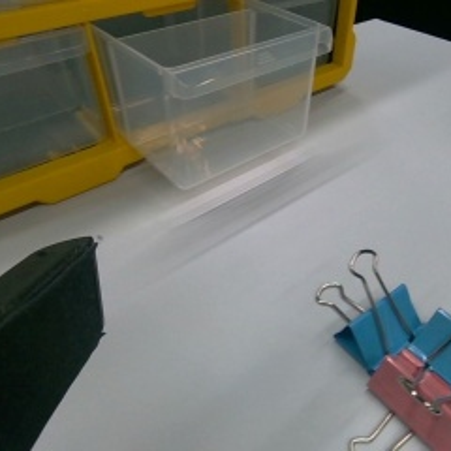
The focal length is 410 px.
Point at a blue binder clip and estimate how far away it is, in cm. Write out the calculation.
Location: (378, 333)
Endpoints: (336, 340), (395, 287)
Span in pixels = sqrt((395 - 336)^2 + (340 - 287)^2) = 79 px
Actual span: about 4.0 cm
Distance from the camera = focal length * actual span / span in pixels = 410 * 4.0 / 79 = 20.8 cm
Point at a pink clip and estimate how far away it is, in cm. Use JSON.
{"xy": [442, 418], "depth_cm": 17.0}
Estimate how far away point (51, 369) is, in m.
0.069
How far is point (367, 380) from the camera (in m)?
0.197
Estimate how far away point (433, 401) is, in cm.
17.6
